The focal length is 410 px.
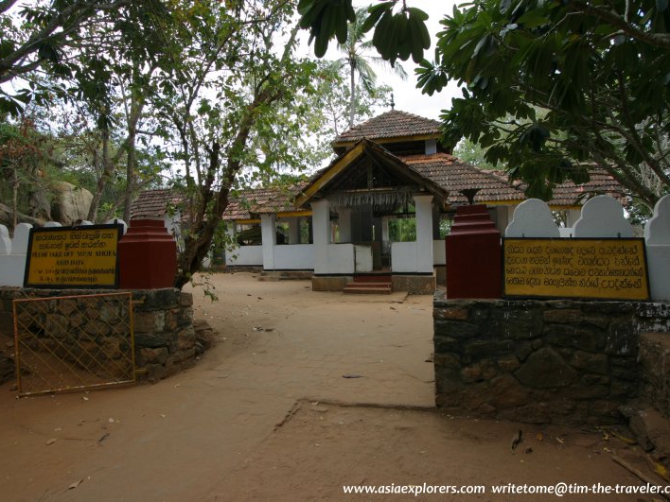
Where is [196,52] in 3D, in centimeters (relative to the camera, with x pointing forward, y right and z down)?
(618, -214, -306)

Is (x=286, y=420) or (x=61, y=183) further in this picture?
(x=61, y=183)

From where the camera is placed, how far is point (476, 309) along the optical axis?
3.54 meters

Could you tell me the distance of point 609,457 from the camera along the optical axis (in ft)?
9.59

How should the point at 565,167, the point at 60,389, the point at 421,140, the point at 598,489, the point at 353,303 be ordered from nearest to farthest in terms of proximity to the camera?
the point at 598,489 < the point at 60,389 < the point at 565,167 < the point at 353,303 < the point at 421,140

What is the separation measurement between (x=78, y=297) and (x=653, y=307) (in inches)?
225

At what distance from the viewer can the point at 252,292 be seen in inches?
480

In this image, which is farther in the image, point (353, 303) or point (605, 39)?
point (353, 303)

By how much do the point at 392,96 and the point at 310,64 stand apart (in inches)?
450

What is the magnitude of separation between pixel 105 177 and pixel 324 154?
55.2 ft

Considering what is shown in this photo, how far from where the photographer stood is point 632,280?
3404 mm

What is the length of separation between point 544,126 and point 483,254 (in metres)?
1.93

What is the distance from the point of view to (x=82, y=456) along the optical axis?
321 cm

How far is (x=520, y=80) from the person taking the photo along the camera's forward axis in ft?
15.9

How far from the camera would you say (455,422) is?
348 cm

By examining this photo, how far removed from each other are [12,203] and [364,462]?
60.1 ft

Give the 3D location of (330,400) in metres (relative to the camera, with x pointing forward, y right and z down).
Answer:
(4.00, -0.05, 1.47)

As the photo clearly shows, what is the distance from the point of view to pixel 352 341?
244 inches

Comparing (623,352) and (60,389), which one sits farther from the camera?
(60,389)

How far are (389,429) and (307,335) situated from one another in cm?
340

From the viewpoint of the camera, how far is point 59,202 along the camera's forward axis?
60.7ft

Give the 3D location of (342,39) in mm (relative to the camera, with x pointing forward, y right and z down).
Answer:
(2016, 33, -1052)

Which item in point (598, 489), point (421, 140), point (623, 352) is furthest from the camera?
point (421, 140)
